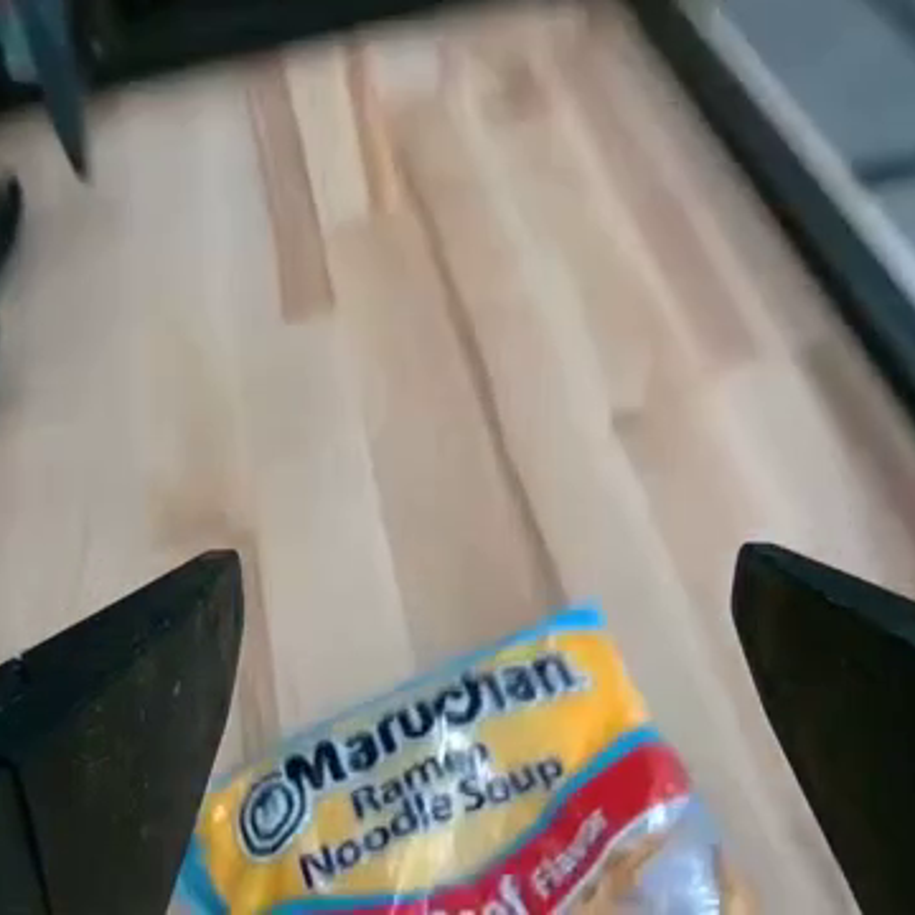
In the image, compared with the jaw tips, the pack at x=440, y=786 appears lower.
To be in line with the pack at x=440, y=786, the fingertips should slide 0.3 inches to the left.
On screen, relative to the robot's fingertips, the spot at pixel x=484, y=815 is lower.
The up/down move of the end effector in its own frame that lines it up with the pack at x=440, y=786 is 3.6 inches down.
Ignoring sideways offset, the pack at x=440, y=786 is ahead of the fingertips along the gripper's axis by 2.5 inches.
